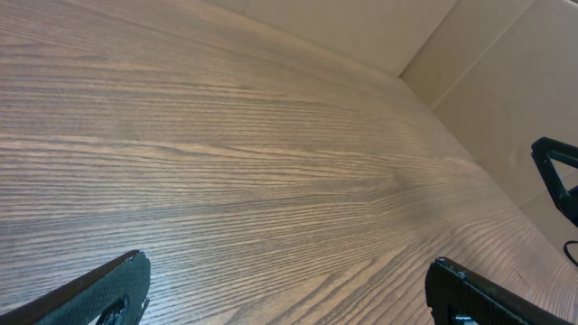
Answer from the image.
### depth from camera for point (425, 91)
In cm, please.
99.9 cm

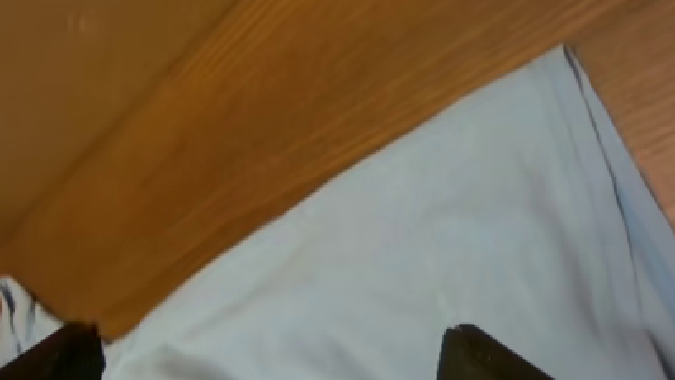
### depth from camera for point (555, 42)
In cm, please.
24.9 cm

